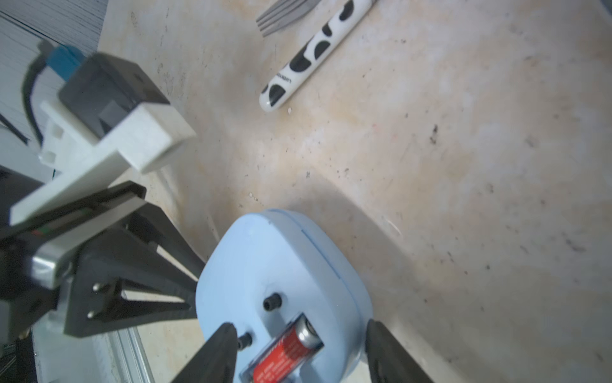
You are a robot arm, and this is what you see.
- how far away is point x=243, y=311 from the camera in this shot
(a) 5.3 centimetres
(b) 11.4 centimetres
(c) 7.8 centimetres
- b
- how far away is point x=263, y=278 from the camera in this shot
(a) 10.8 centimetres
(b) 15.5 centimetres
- a
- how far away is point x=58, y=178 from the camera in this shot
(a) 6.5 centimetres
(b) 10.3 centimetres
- b
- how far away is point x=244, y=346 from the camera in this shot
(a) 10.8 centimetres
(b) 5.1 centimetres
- a
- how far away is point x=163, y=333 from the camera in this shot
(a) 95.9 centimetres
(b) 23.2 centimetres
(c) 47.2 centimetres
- b
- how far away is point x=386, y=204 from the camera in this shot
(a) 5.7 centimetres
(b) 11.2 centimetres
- b
